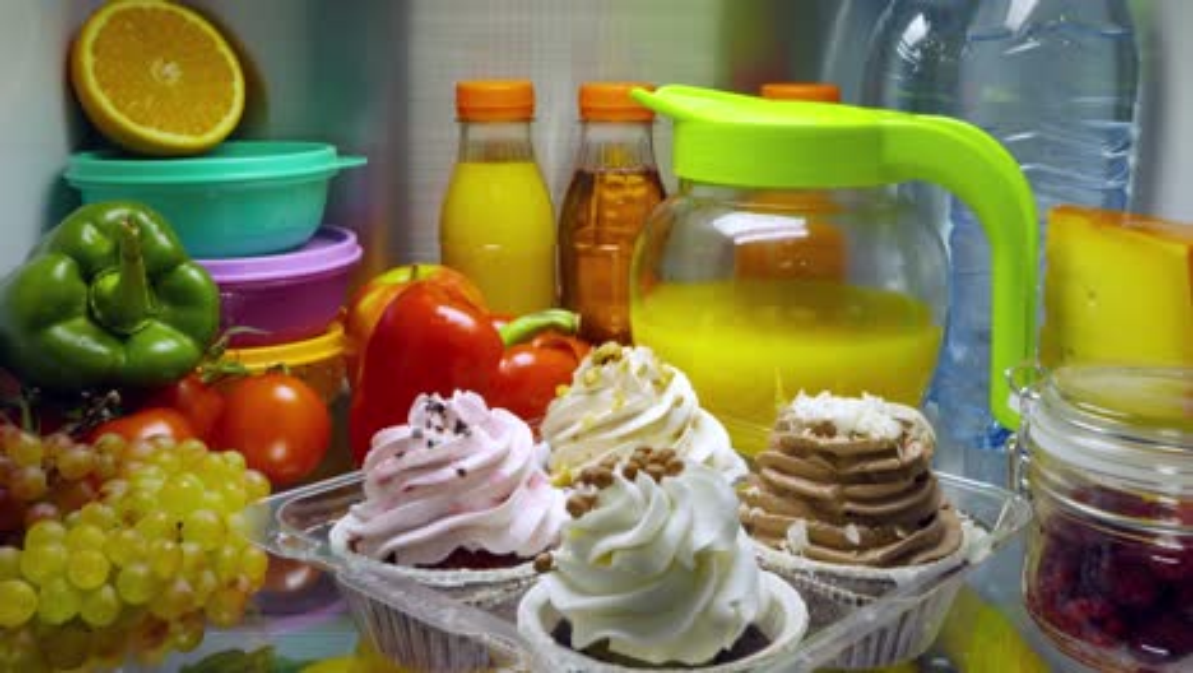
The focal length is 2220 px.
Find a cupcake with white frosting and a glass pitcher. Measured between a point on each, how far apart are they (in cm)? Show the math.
Cupcake with white frosting: at (633, 414), depth ≈ 95.0 cm
Glass pitcher: at (819, 256), depth ≈ 101.4 cm
Difference across the image ≈ 11.1 cm
Depth difference = 101.4 − 95.0 = 6.4 cm
Total distance = √(difference across the image² + depth difference²) = √(11.1² + 6.4²) = 12.8 cm
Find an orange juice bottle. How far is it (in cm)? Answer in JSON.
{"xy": [607, 207], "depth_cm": 117.6}
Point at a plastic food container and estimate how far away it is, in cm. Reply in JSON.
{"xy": [223, 192], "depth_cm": 109.5}
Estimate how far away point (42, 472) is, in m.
0.894
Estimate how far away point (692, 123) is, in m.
1.008
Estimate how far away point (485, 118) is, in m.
1.169
